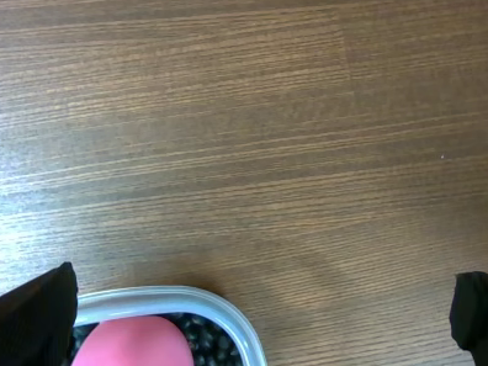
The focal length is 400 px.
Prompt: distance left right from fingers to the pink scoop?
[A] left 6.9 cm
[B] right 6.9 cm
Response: A

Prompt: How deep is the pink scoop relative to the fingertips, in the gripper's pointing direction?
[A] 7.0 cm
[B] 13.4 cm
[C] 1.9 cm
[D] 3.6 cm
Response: A

